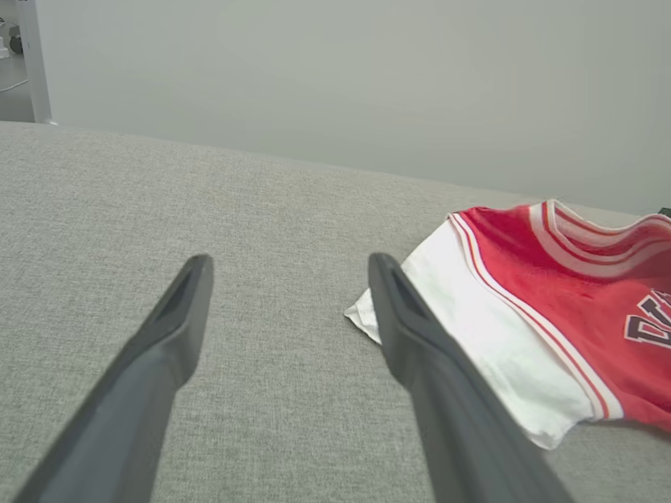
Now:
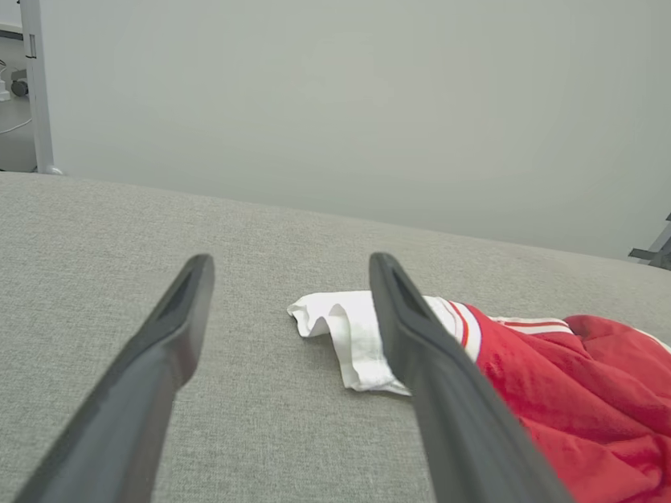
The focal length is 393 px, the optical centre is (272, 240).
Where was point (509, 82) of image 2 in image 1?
[543, 22]
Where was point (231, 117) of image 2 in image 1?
[238, 63]
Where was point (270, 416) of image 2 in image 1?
[283, 377]
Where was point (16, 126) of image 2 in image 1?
[16, 84]
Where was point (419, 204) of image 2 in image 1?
[439, 159]
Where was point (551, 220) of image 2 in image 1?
[578, 177]
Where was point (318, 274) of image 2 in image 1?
[334, 226]
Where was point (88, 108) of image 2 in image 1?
[85, 56]
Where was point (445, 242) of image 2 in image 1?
[470, 195]
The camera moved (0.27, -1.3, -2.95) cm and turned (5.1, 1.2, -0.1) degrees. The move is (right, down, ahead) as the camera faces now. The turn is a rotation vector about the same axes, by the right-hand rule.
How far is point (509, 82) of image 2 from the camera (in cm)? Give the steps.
Same point in image 1: (543, 22)
Lens distortion: too large to triangulate
Depth ≈ 60.5 cm
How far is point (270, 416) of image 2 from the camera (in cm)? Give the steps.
Same point in image 1: (283, 377)
Lens distortion: small
Without the rotation = (283, 377) rotated by (-5.1, -1.2, 0.1) degrees = (275, 418)
Disparity in x = 275 - 270 = 5 px, too small to triangulate
Depth ≈ 22.4 cm
